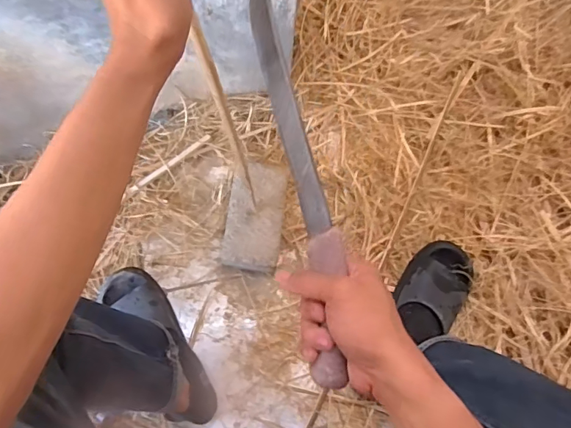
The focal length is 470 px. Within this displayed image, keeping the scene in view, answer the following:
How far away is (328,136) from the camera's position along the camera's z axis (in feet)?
3.34

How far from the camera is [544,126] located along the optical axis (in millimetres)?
960

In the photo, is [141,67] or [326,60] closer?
[141,67]

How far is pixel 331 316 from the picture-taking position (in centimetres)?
36.6

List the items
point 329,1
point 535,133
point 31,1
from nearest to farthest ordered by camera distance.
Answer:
point 31,1 < point 535,133 < point 329,1

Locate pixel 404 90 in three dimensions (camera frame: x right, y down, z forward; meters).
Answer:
(0.254, -0.263, 1.020)

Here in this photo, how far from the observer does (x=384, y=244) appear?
0.91 meters

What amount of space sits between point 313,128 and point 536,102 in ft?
1.49

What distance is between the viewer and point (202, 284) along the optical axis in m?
0.90

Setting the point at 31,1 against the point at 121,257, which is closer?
the point at 31,1

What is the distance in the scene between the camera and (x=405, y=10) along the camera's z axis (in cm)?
108.7

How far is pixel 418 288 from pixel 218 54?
0.56 meters

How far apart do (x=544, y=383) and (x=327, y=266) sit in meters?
0.37

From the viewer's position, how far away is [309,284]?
1.243ft

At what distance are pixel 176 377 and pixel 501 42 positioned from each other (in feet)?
2.99

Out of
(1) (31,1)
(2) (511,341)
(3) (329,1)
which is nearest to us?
(1) (31,1)

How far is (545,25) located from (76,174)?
3.535 ft

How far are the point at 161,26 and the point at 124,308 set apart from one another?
616mm

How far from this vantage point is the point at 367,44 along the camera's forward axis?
1.06 metres

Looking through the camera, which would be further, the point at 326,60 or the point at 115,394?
the point at 326,60

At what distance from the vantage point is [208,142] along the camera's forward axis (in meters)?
0.99

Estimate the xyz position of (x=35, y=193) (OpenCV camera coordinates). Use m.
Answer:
(-0.161, -0.013, 0.295)

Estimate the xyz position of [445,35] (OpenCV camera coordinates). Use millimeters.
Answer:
(350, -391, 1052)
